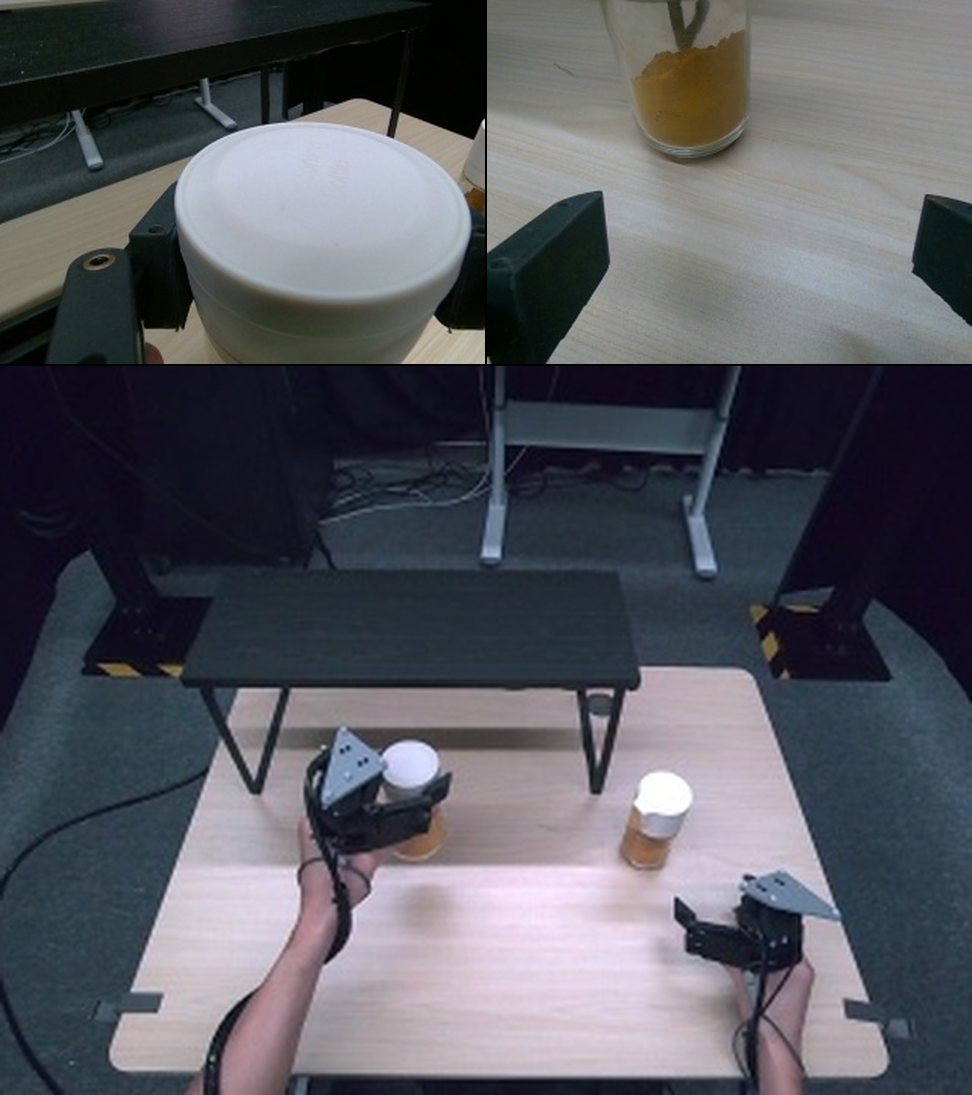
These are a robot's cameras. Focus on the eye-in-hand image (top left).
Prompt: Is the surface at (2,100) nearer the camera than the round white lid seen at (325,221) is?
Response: no

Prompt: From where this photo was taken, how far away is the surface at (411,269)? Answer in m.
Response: In camera coordinates, the surface at (411,269) has a depth of 0.055 metres.

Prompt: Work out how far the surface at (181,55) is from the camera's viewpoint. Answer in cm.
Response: The surface at (181,55) is at a depth of 16.0 centimetres.

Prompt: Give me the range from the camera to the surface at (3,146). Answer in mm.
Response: The depth of the surface at (3,146) is 1882 millimetres.

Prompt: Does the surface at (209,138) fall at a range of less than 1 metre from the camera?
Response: no

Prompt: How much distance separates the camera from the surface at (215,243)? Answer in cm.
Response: The camera is separated from the surface at (215,243) by 6.2 centimetres.

